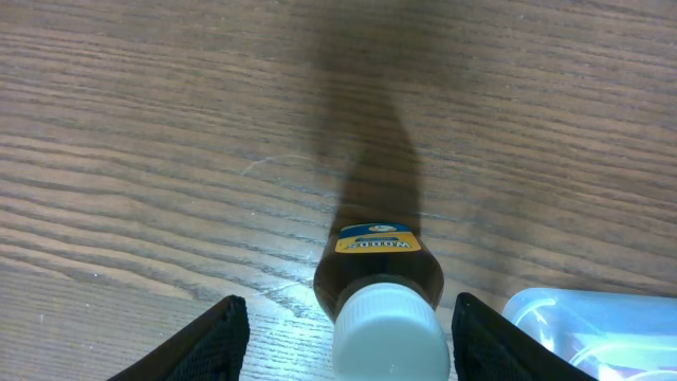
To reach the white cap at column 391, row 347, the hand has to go right.
